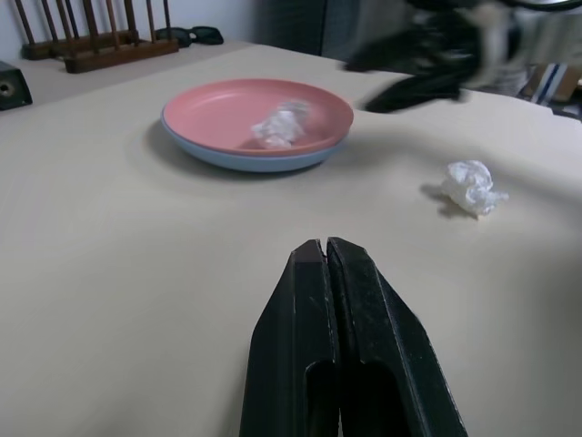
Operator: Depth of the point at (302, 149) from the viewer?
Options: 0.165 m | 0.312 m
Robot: 0.312 m
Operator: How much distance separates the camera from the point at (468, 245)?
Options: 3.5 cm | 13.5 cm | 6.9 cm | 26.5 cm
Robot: 26.5 cm
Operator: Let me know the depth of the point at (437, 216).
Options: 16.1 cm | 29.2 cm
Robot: 29.2 cm
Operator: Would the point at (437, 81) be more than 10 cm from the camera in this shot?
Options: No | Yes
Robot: Yes
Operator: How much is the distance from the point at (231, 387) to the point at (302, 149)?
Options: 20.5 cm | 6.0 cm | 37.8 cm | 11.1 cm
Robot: 20.5 cm
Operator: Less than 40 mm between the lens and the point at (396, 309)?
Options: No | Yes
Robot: No
